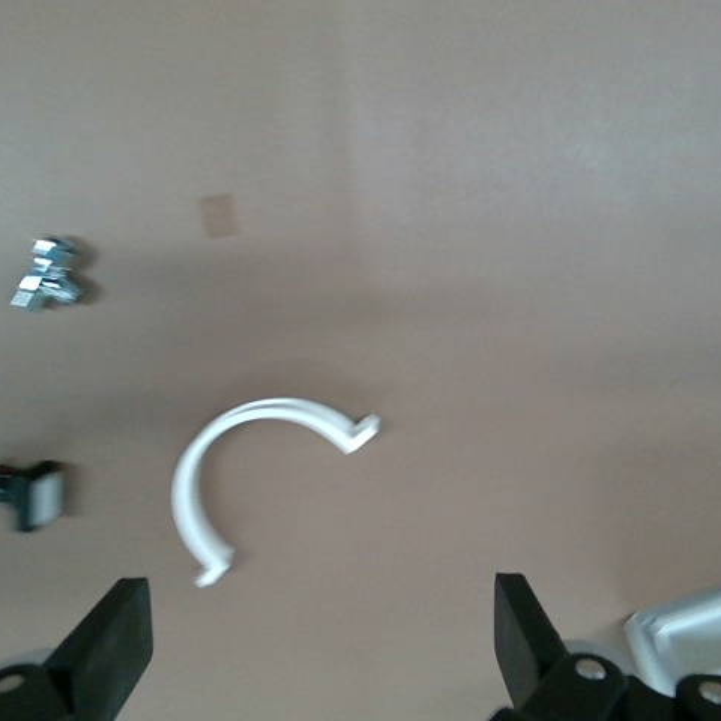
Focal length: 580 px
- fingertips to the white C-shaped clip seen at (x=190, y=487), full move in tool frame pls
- 5.0 in left, then 2.4 in down, then 11.6 in forward
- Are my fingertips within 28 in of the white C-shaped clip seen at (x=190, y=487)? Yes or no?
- yes
